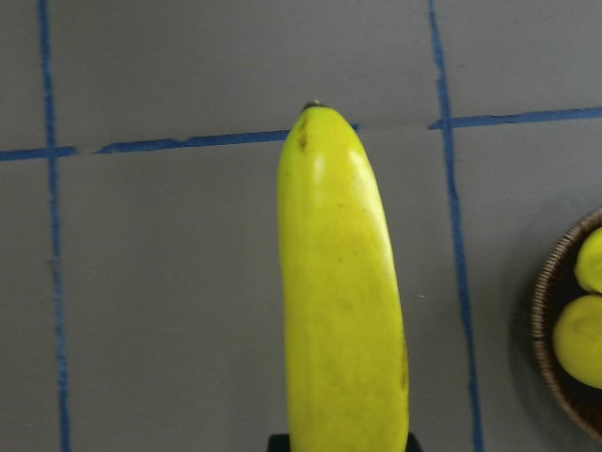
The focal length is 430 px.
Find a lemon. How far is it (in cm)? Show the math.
Pixel: (578, 329)
Opposite edges: (577, 298), (577, 379)
Size in pixels = 379 - 298 = 81 px
True size ≈ 6.8 cm
Distance = focal length * true size / size in pixels = 430 * 6.8 / 81 = 36.1 cm
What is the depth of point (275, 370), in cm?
42.2
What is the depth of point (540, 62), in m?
0.436
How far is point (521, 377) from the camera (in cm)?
41.8
